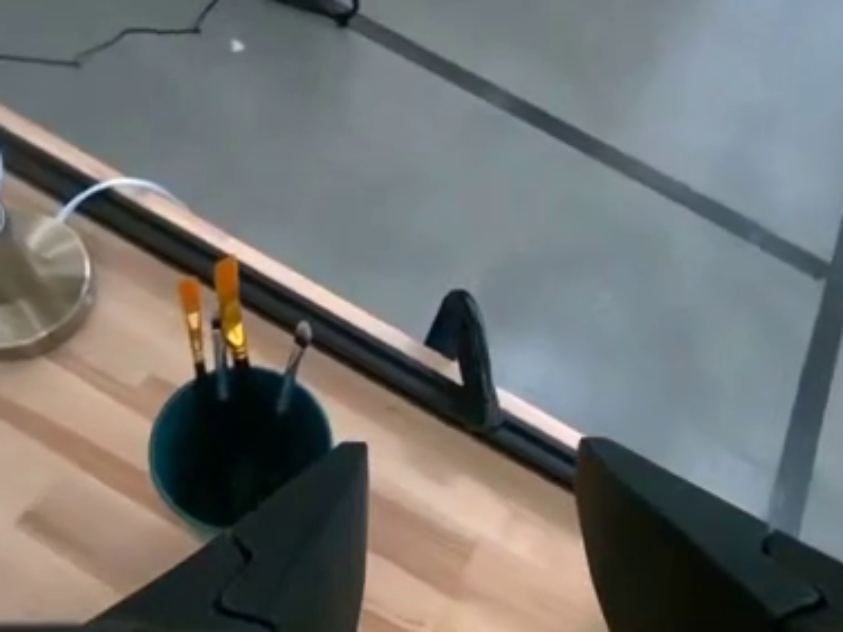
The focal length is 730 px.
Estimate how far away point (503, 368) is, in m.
1.50
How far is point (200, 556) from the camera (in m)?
0.07
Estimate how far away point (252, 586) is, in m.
0.06
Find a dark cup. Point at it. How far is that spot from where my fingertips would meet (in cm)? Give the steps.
Where the fingertips would meet: pixel (486, 463), depth ~ 10.9 cm
Dark cup: pixel (229, 449), depth ~ 35.5 cm
Forward = object depth - fingertip depth = 35.5 - 10.9 = 24.6 cm
Right of the fingertips ~ -10.2 cm
Down from the fingertips ~ 3.5 cm
Straight-line distance = sqrt(forward**2 + right**2 + down**2) = sqrt(24.6**2 + (-10.2)**2 + 3.5**2) = 26.9 cm
